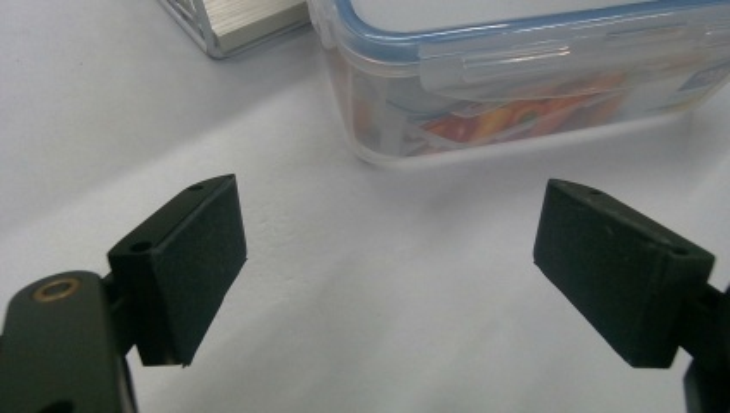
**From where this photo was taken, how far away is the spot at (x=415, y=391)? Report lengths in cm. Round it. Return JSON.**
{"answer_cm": 12}

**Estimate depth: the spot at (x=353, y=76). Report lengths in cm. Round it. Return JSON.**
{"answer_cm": 13}

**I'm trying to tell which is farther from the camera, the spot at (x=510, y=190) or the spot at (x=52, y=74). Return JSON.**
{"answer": "spot at (x=52, y=74)"}

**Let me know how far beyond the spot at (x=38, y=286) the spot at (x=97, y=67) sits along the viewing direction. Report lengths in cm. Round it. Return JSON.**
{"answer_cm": 13}

